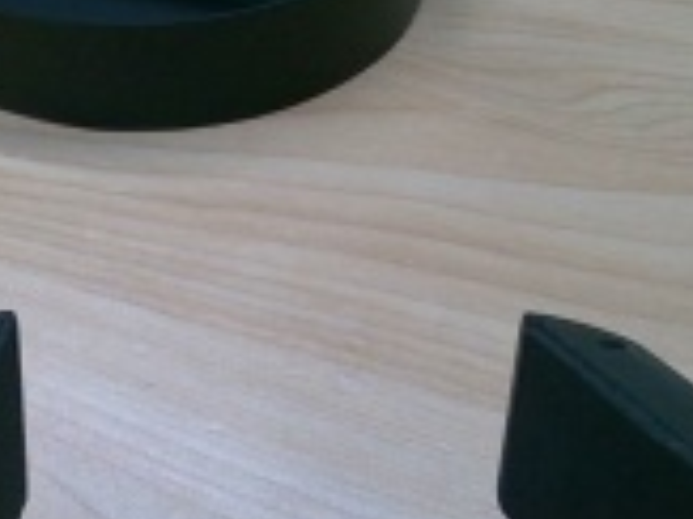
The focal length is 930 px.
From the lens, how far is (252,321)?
187mm

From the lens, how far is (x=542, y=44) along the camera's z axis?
0.26m

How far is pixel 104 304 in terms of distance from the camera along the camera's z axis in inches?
7.38

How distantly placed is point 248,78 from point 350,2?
0.098 ft

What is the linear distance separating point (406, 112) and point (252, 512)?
0.12 m

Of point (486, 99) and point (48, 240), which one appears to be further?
point (486, 99)

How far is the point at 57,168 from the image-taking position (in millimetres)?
217

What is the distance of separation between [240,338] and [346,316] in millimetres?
22

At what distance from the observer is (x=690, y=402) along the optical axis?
0.287ft

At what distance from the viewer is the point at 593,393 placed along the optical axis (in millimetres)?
90

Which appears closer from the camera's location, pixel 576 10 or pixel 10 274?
pixel 10 274

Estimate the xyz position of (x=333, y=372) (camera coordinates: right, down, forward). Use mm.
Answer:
(-3, 22, 179)

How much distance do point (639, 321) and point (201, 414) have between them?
8.9 cm

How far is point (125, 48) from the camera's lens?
0.692 feet

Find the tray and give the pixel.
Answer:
(142, 65)

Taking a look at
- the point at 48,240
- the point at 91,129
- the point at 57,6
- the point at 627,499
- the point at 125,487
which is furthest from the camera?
the point at 57,6

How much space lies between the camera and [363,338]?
18.6 centimetres

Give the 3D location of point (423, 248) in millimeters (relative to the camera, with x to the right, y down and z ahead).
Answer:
(15, -2, 205)
